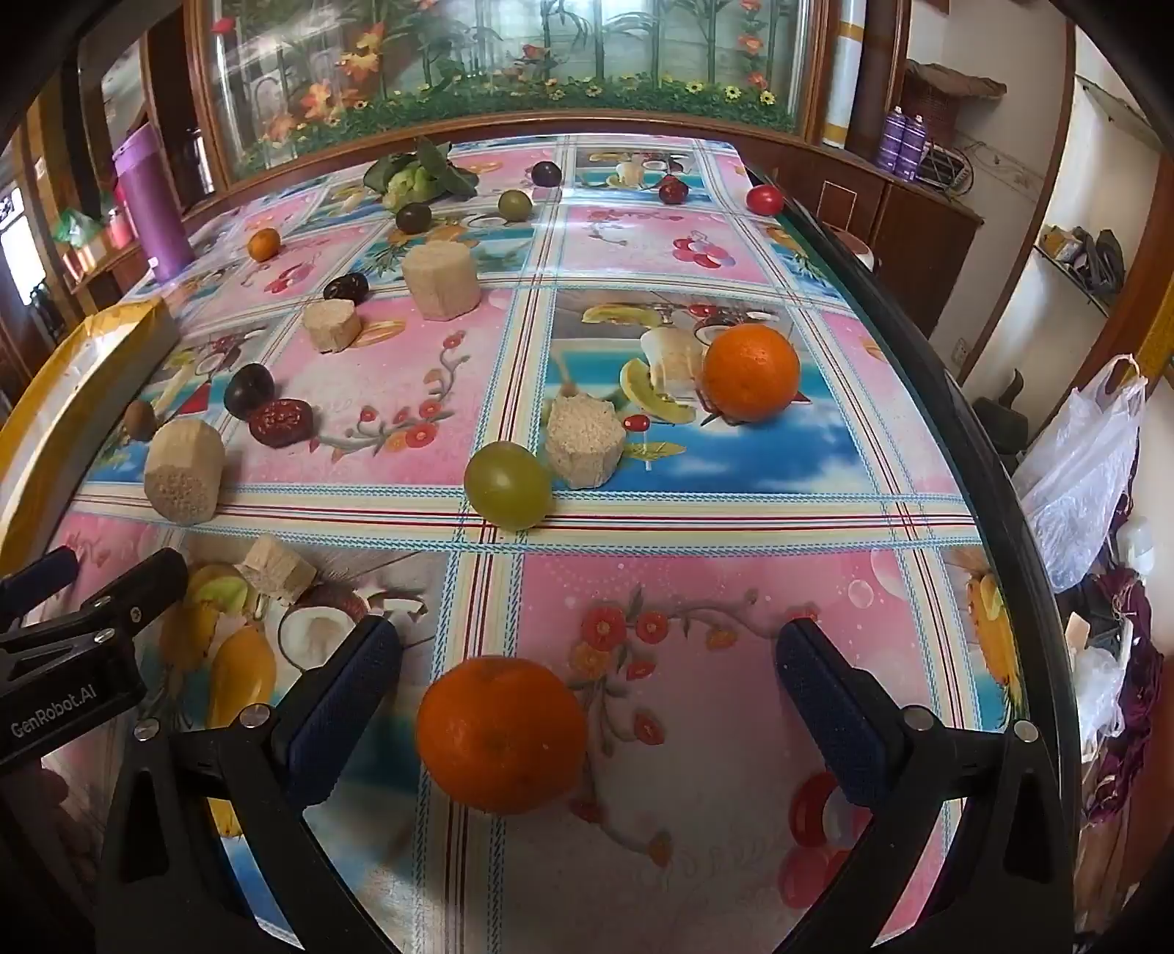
If this photo were converted to a disparity image with closer points shown lighter, which would be lighter, the green grape at (508, 485) or the orange at (500, 733)?
Options: the orange | the green grape
the orange
If a printer prints this photo starting from its bottom edge, which of the orange at (500, 733) or the pale chunk gets printed first?
Options: the pale chunk | the orange
the orange
With y pointing up, when moving the mouse from the orange at (500, 733) to the pale chunk, is the vertical offset positive or negative?
Options: positive | negative
positive
